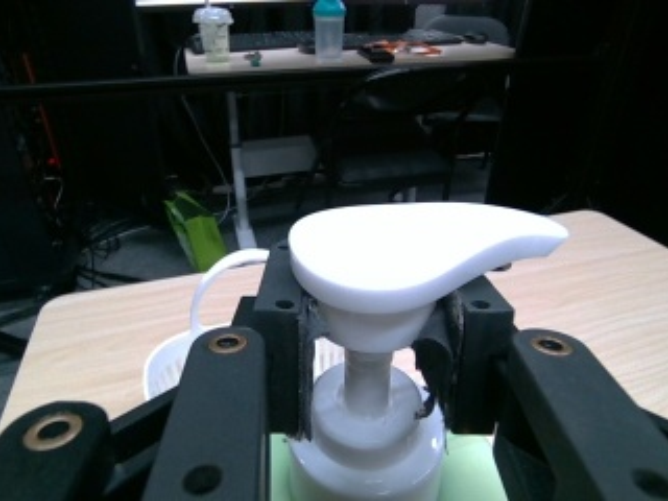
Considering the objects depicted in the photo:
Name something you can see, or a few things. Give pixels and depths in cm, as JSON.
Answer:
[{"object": "collar", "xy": [362, 332], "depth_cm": 8.7}]

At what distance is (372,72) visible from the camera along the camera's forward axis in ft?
3.66

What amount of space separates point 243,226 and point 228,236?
0.267 ft

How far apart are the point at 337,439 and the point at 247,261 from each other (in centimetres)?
22.6

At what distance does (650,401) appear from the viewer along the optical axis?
40.7 centimetres

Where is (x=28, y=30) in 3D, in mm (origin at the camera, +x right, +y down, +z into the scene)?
(-1070, -771, 1546)

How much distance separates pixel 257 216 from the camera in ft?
6.56

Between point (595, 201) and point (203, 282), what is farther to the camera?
point (595, 201)

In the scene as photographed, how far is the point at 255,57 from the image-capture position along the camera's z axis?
128.1cm

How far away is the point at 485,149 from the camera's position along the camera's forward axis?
2.52 meters

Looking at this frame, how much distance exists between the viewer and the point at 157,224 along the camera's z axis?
1.70 metres

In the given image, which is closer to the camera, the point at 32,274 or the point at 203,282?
the point at 203,282

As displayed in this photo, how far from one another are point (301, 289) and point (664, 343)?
0.52 m

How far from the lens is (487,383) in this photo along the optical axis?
0.09 metres

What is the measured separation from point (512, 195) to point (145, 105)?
126.4 cm

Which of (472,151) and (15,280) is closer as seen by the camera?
(15,280)

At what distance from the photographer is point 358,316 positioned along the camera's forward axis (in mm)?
85

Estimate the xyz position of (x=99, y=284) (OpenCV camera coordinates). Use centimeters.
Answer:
(-81.9, 12.0, 155.5)
